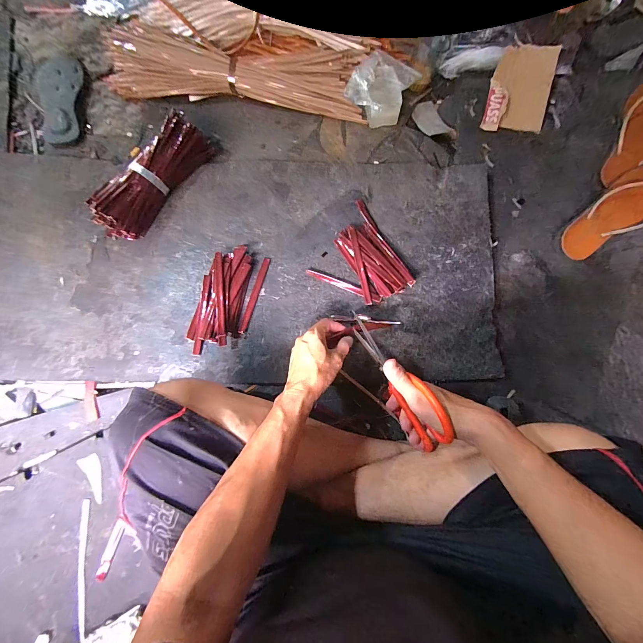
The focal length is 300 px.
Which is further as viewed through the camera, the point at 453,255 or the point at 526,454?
the point at 453,255

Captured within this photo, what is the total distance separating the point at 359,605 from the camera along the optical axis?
26.5 cm

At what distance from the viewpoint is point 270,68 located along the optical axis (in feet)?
2.042

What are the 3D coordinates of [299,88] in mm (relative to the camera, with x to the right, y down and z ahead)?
(-47, -493, 637)

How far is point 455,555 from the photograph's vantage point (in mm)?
366

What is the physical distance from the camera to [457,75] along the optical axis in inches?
24.84

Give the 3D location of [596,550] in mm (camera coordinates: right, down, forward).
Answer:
(228, 190, 250)

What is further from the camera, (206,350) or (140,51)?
(140,51)

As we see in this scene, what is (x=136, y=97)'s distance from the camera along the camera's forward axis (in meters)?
0.650

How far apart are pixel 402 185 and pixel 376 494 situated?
528 millimetres

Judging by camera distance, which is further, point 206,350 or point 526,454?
point 206,350

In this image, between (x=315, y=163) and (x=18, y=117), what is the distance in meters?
0.656

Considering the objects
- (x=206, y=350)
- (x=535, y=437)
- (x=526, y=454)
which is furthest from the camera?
(x=206, y=350)

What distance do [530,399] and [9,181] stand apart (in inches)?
41.10

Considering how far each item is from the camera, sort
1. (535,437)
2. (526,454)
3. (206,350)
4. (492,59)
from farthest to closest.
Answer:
1. (492,59)
2. (206,350)
3. (535,437)
4. (526,454)

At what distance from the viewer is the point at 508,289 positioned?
22.49 inches

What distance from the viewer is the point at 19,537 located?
0.480 m

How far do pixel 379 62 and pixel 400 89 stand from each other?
7.5 cm

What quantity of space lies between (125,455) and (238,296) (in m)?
0.293

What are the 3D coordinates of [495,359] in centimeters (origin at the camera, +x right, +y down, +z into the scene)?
(30.1, 6.6, 52.1)

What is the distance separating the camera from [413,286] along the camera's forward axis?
547 millimetres

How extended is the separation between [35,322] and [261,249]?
1.370 feet

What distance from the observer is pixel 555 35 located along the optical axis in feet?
1.932
